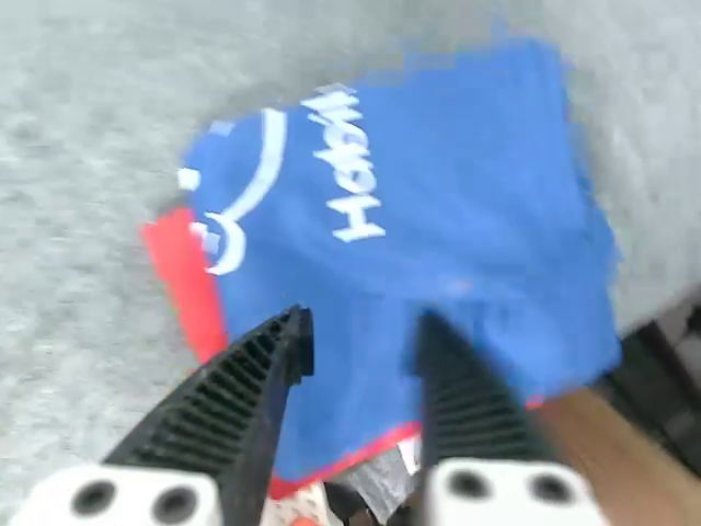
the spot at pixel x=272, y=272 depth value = 22.4 centimetres
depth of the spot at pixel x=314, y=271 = 22.7 centimetres
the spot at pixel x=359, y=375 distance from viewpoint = 23.3 centimetres
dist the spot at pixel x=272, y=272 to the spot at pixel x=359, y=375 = 6.3 centimetres
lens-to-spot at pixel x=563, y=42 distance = 23.9 centimetres
